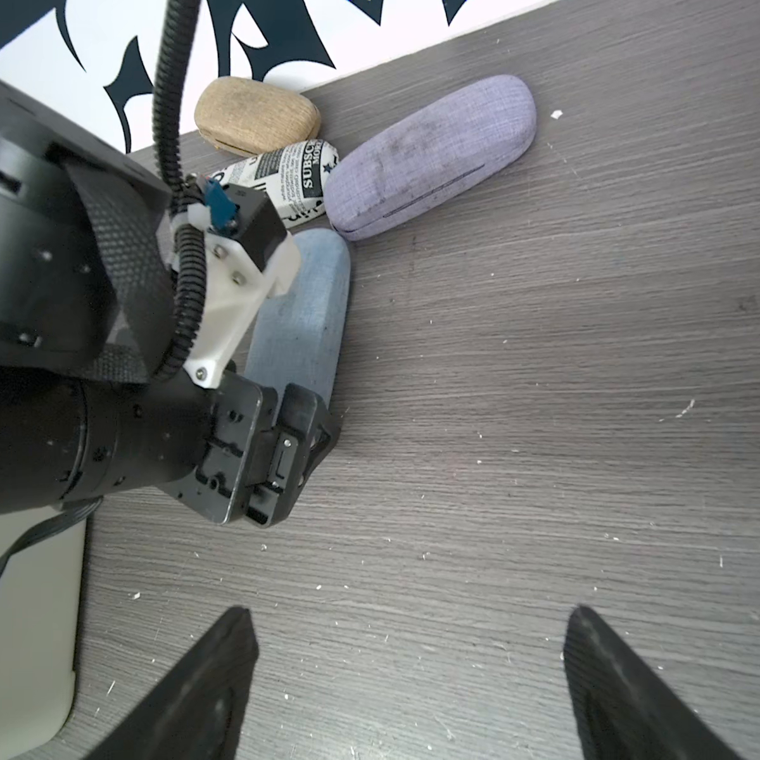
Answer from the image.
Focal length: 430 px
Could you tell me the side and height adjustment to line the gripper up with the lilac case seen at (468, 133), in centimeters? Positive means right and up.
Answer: [3.3, 10.1]
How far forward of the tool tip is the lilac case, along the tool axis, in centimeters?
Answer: 26.2
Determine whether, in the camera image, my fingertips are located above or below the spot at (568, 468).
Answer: below
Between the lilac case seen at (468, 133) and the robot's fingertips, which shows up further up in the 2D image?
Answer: the lilac case seen at (468, 133)
